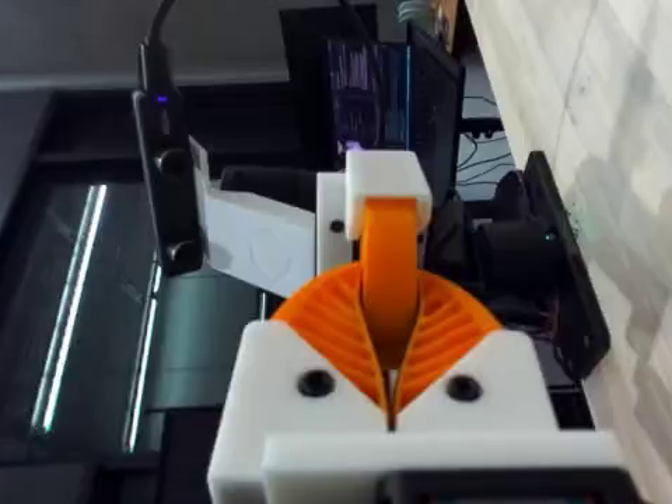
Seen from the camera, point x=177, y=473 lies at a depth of 1777 mm.
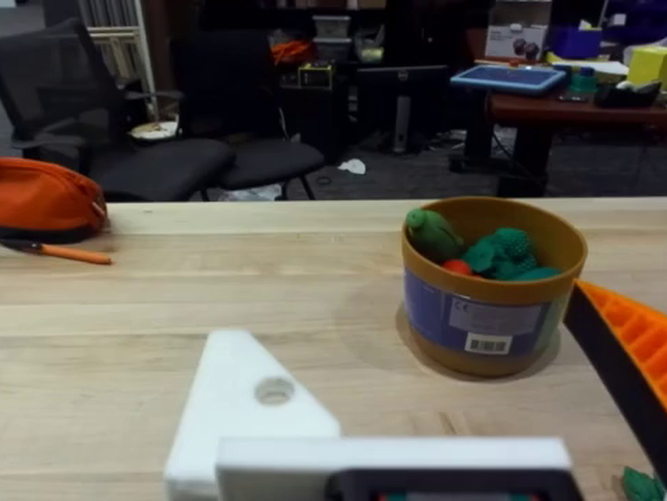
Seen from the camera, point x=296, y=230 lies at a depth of 606 mm.
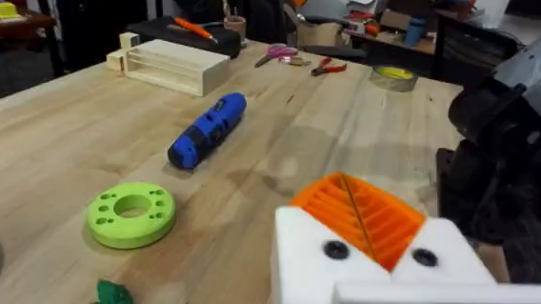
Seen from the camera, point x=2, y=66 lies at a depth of 2748 mm.
